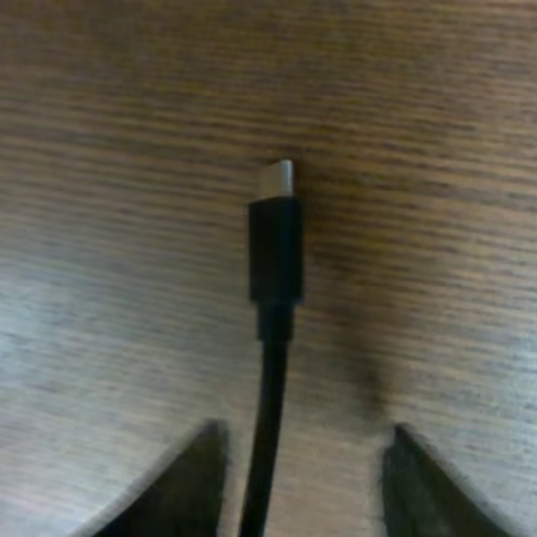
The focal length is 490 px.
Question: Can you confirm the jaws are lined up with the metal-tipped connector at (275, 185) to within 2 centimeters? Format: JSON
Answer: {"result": false}

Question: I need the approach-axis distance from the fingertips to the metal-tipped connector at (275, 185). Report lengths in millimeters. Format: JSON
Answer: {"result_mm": 17}

